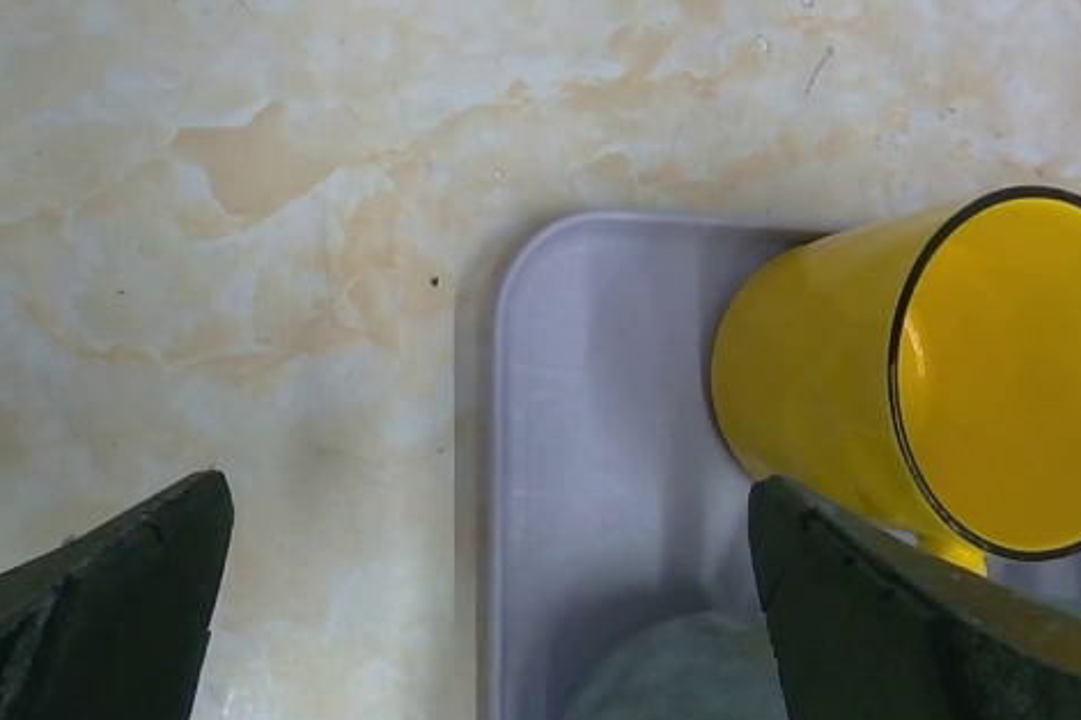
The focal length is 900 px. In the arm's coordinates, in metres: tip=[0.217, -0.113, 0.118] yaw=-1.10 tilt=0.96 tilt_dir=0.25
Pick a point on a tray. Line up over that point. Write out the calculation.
Tray: at (618, 496)
Going straight down, the gripper lands at: (381, 474)
Offset right in the picture ≈ 0.071 m
Offset up in the picture ≈ -0.008 m
Picture right, in the arm's axes = (cos(yaw), sin(yaw)) = (cos(-1.10), sin(-1.10)) = (0.454, -0.891)
Picture up, in the arm's axes = (-sin(yaw), cos(yaw)) = (0.891, 0.454)
Move = offset right × picture right + offset up × picture up = 0.071 × (0.454, -0.891) + (-0.008) × (0.891, 0.454) = (0.025, -0.067) m
New position = tip + move = (0.217, -0.113) + (0.025, -0.067) = (0.242, -0.180) m
Length of the move = √(0.025² + (-0.067)²) = 0.072 m
Lined up already (within 0.02 m)? 0.072 ≥ 0.02, so no
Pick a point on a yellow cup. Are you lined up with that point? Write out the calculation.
Yellow cup: at (960, 370)
Going straight down, the gripper lands at: (381, 474)
Offset right in the picture ≈ 0.176 m
Offset up in the picture ≈ 0.030 m
Picture right, in the arm's axes = (cos(yaw), sin(yaw)) = (cos(-1.10), sin(-1.10)) = (0.454, -0.891)
Picture up, in the arm's axes = (-sin(yaw), cos(yaw)) = (0.891, 0.454)
Move = offset right × picture right + offset up × picture up = 0.176 × (0.454, -0.891) + 0.030 × (0.891, 0.454) = (0.107, -0.143) m
New position = tip + move = (0.217, -0.113) + (0.107, -0.143) = (0.324, -0.256) m
Length of the move = √(0.107² + (-0.143)²) = 0.179 m
Lined up (within 0.02 m)? 0.179 ≥ 0.02, so no
